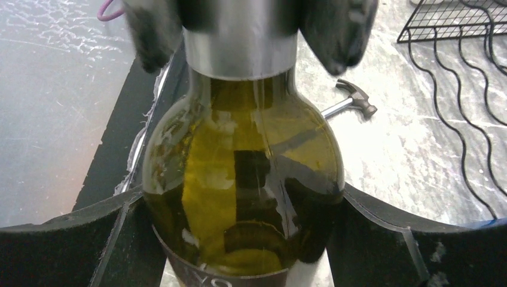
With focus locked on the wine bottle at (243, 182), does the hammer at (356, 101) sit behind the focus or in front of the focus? behind the focus
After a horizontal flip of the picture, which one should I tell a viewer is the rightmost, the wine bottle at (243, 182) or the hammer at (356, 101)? the wine bottle
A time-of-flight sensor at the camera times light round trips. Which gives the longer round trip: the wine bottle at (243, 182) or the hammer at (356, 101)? the hammer
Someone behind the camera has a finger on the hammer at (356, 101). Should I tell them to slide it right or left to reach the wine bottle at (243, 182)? left
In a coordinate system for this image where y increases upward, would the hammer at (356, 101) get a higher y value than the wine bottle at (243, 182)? yes
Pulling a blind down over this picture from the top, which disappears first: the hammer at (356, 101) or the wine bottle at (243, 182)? the hammer
